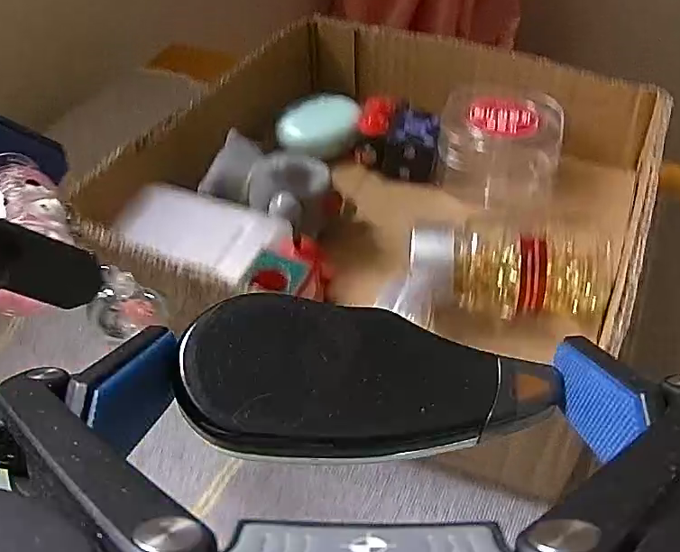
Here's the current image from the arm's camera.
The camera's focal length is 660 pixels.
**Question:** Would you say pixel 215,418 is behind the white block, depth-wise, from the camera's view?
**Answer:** no

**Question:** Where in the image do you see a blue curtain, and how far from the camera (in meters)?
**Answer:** no blue curtain visible

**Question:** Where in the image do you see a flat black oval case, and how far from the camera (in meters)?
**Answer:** 336,379, 0.129 m

